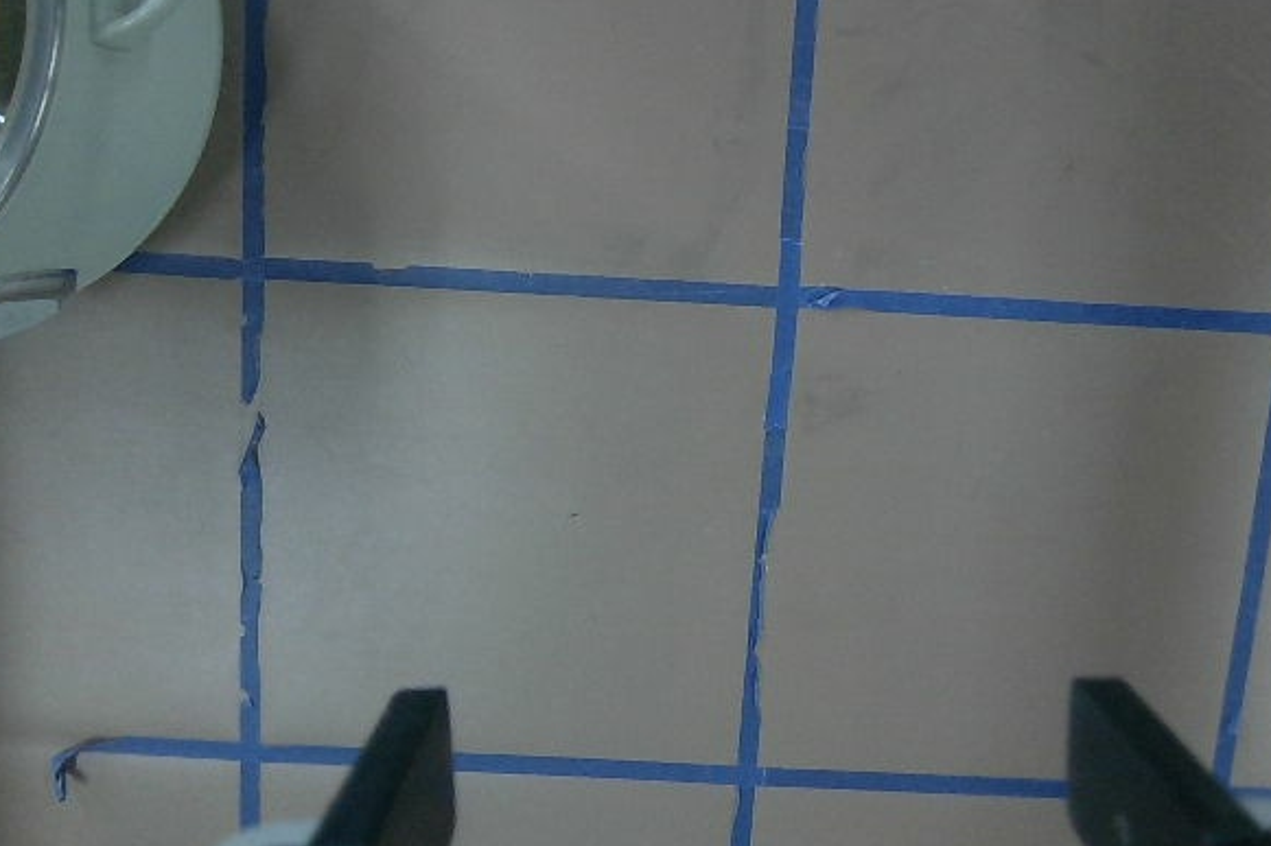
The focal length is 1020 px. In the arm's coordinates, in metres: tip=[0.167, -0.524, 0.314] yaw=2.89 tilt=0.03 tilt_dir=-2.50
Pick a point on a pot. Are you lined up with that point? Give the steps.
Pot: at (97, 9)
Spot straight below the gripper: (696, 414)
Offset right in the picture ≈ -0.193 m
Offset up in the picture ≈ 0.156 m
Picture right, in the arm's axes = (cos(yaw), sin(yaw)) = (cos(2.89), sin(2.89)) = (-0.969, 0.249)
Picture up, in the arm's axes = (-sin(yaw), cos(yaw)) = (-0.249, -0.969)
Move = offset right * picture right + offset up * picture up = -0.193 * (-0.969, 0.249) + 0.156 * (-0.249, -0.969) = (0.148, -0.199) m
New position = tip + move = (0.167, -0.524) + (0.148, -0.199) = (0.315, -0.723) m
Length of the move = sqrt(0.148^2 + (-0.199)^2) = 0.248 m
Lined up (within 0.02 m)? 0.248 >= 0.02, so no
